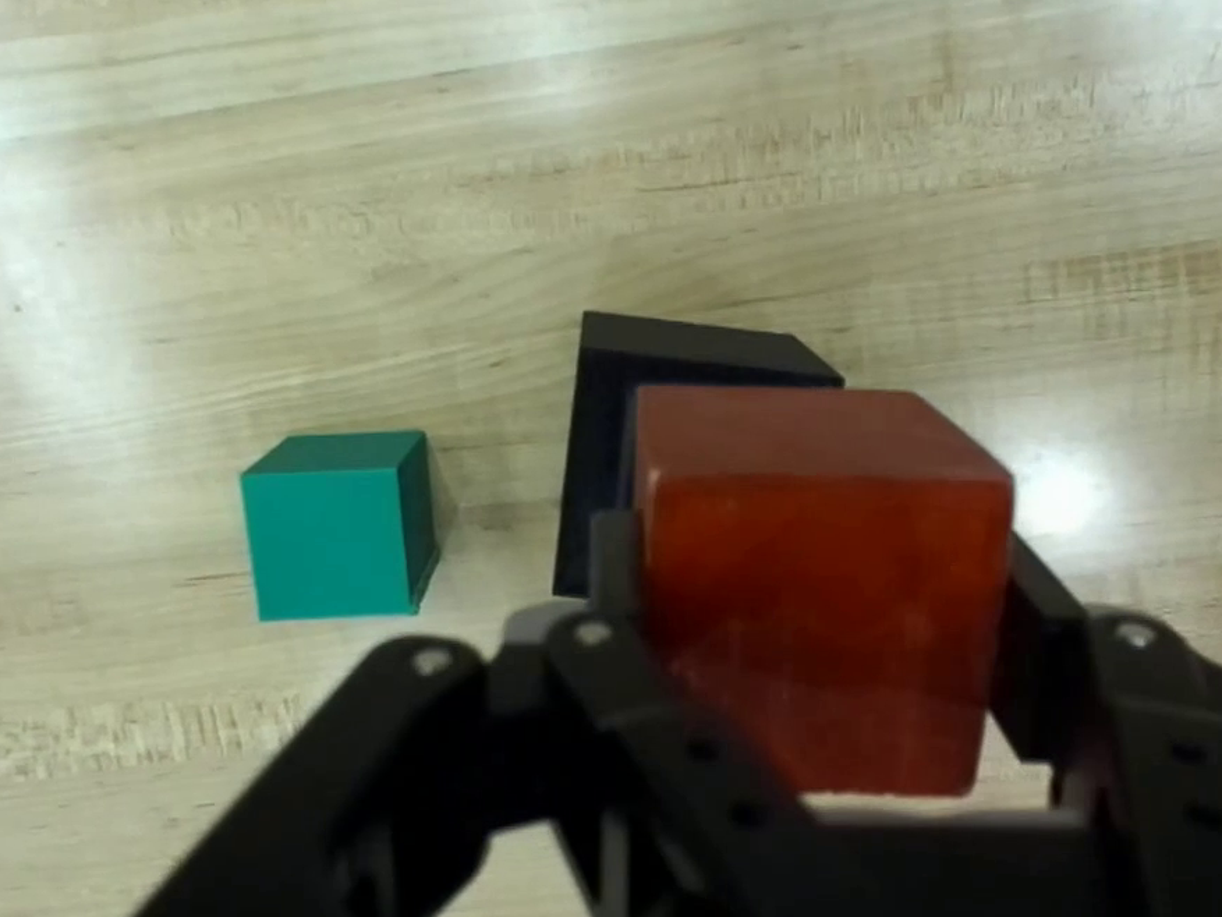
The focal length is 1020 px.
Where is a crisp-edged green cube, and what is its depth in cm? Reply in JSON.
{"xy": [329, 545], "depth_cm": 28.6}
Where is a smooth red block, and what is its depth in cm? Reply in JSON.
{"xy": [826, 588], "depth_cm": 14.1}
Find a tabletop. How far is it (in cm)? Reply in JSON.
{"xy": [1119, 240], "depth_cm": 30.8}
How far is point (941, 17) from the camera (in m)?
0.292
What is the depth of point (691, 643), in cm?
14.4
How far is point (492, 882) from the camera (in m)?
0.370
